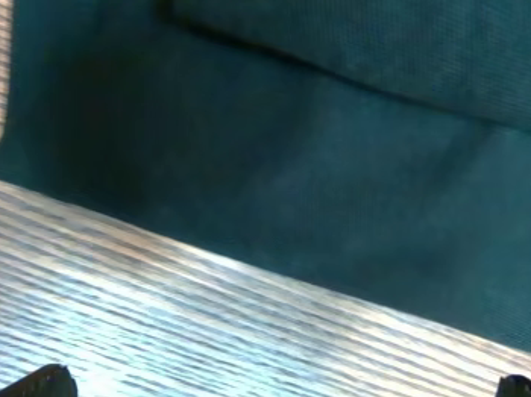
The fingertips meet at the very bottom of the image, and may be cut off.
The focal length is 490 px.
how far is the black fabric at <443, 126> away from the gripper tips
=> 3 inches in a straight line.
